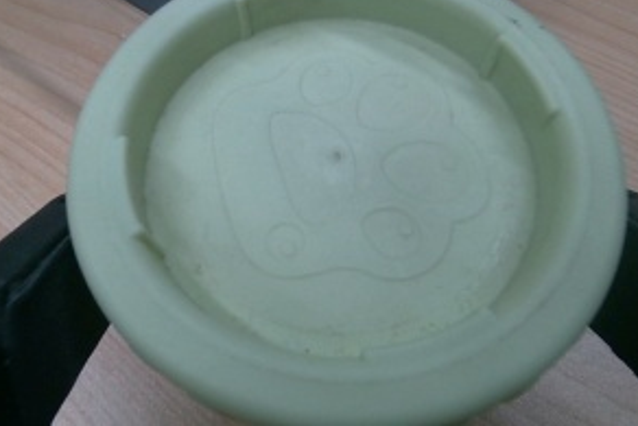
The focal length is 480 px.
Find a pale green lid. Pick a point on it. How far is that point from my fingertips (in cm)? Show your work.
Where the fingertips would meet: pixel (331, 191), depth: about 11.2 cm
Pale green lid: pixel (348, 191), depth: about 7.0 cm
Forward = object depth - fingertip depth = 7.0 - 11.2 = -4.2 cm
Right of the fingertips: about -0.1 cm
Down from the fingertips: about -0.2 cm
Distance = sqrt(forward^2 + right^2 + down^2) = sqrt((-4.2)^2 + (-0.1)^2 + (-0.2)^2) = 4.2 cm
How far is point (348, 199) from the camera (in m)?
0.07
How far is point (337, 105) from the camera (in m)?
0.08
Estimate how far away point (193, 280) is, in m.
0.06
